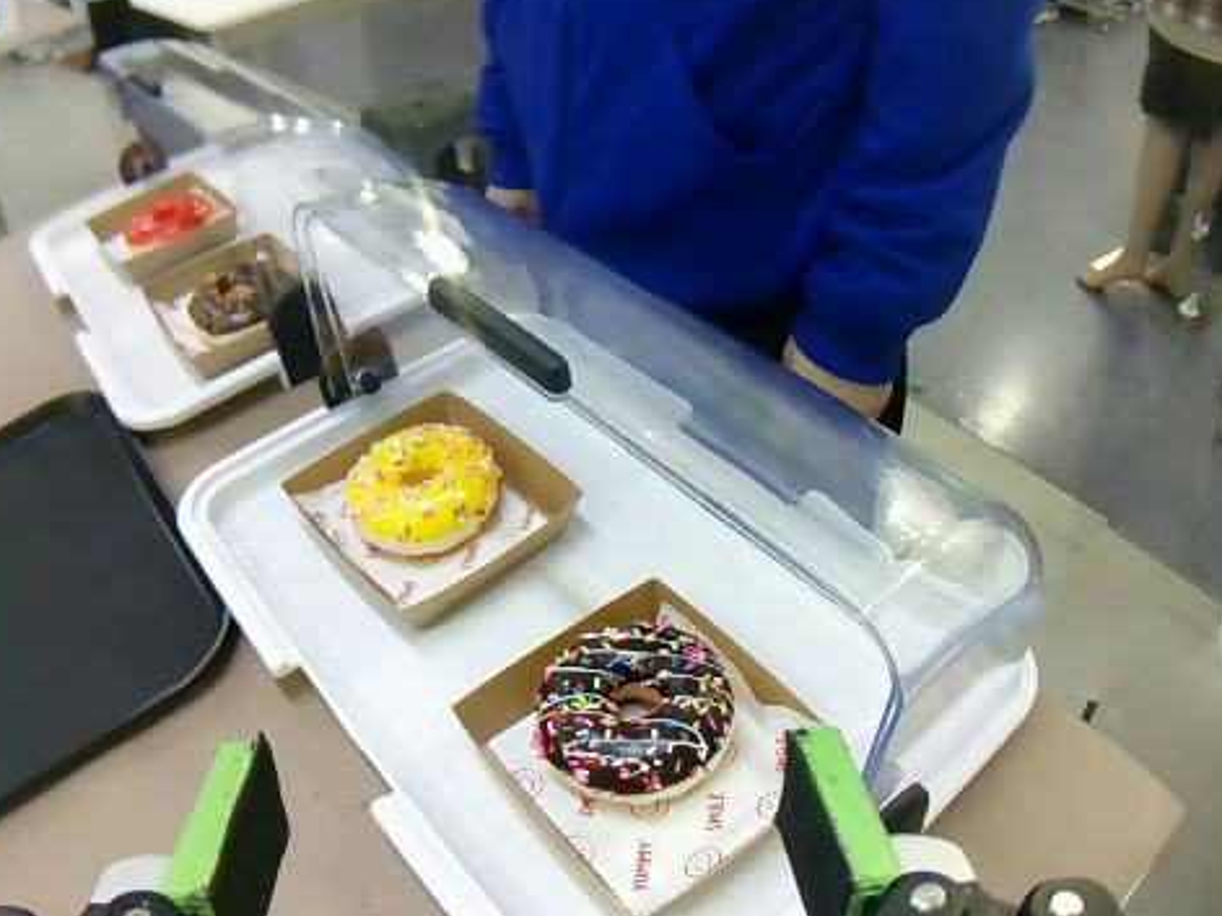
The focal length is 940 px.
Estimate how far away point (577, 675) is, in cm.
44.3
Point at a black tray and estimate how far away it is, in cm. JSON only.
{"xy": [32, 600], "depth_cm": 54.2}
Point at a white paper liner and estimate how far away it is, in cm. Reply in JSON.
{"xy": [413, 579], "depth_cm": 53.3}
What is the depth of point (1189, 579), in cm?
151.4
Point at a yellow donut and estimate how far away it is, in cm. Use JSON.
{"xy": [424, 489], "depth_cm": 54.9}
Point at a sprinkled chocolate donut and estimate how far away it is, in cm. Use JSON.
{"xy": [608, 751], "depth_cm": 41.2}
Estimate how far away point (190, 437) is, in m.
0.66
